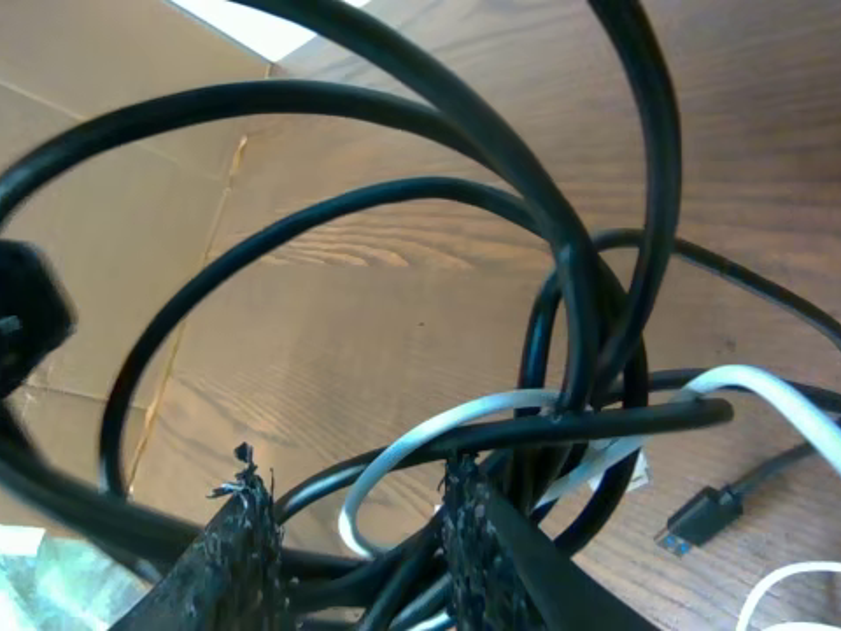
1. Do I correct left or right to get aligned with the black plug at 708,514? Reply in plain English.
Should be right.
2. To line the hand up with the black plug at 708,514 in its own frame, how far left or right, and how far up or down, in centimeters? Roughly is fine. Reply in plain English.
Shift 16 centimetres to the right and 11 centimetres down.
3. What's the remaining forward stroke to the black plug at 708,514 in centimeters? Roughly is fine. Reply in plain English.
12 centimetres from the fingertips.
